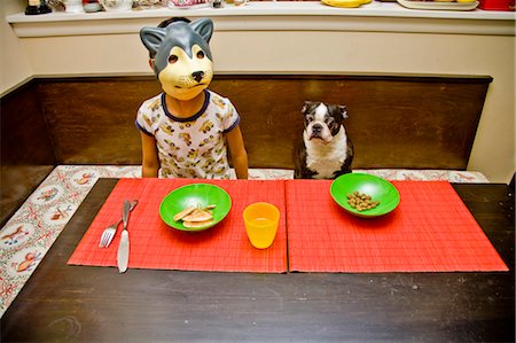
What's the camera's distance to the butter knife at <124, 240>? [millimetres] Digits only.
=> 1322
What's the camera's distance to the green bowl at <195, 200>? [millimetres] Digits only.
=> 1442
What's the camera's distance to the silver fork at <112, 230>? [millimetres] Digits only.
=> 1354
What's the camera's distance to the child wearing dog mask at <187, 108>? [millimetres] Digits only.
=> 1624
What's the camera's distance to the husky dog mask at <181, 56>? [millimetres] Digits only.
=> 1448
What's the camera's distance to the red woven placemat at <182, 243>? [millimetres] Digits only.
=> 1319
